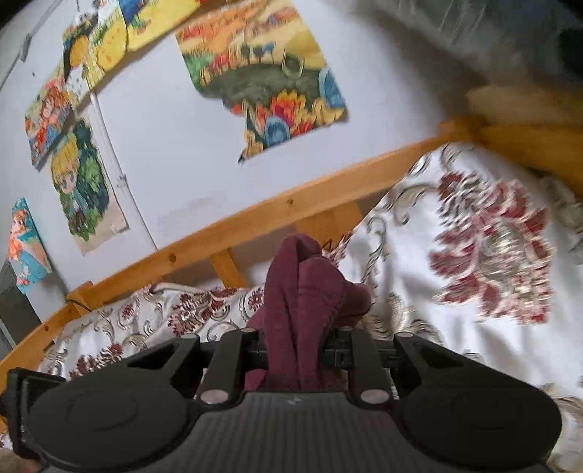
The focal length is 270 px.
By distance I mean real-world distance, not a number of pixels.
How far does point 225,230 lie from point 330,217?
20.0 centimetres

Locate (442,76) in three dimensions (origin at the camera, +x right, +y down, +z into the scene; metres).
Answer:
(0.300, -0.328, 0.420)

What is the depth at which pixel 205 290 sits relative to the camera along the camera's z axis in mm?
581

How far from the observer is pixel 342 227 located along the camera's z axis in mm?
481

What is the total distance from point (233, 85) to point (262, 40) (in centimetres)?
11.5

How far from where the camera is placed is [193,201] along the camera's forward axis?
1.897 feet

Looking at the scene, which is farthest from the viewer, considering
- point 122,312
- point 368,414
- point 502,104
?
point 122,312

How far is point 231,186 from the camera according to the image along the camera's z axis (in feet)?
1.825

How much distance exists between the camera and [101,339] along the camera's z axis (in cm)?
46.4

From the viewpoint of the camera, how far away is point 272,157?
0.527 m

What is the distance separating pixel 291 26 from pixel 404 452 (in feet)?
2.014

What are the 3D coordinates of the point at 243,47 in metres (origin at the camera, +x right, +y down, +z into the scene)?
(-0.100, -0.391, 0.457)

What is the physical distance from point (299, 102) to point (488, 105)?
352mm

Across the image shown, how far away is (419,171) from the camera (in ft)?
1.091

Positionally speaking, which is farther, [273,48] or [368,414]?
[273,48]

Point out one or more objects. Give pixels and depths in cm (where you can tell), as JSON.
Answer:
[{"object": "maroon garment", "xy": [303, 291]}, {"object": "wooden bed rail", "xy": [256, 221], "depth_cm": 49.9}, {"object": "bedspread", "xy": [458, 291], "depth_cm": 22.5}]

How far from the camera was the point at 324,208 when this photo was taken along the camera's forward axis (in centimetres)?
47.3

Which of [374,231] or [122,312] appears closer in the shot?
[374,231]
